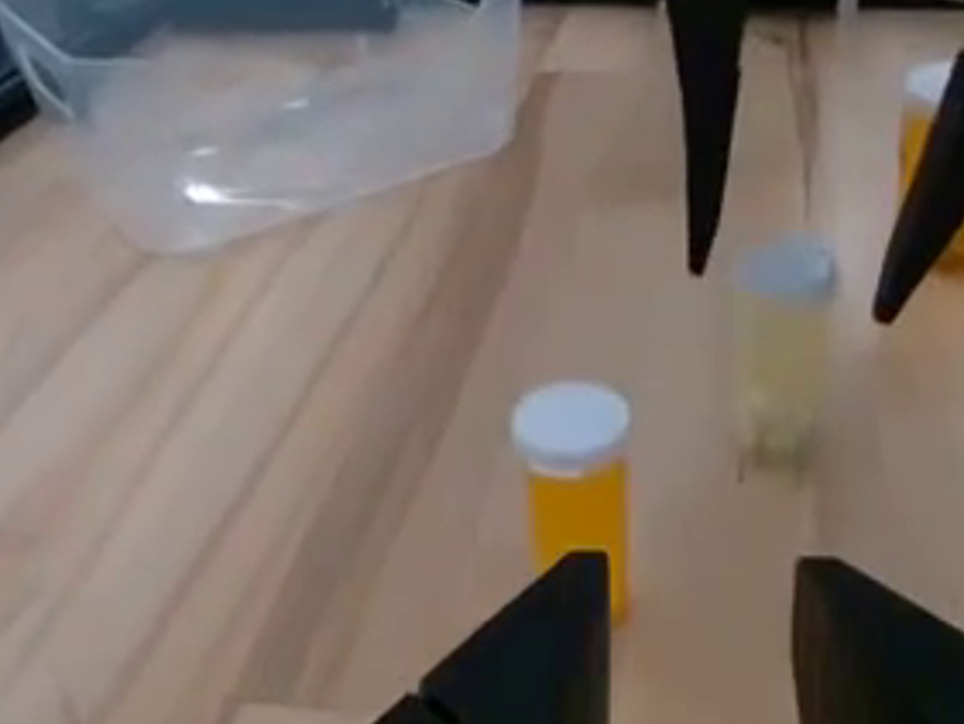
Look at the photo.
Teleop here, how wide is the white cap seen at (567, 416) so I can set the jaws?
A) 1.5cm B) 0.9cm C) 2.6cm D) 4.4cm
C
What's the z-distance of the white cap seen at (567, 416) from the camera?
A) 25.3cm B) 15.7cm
A
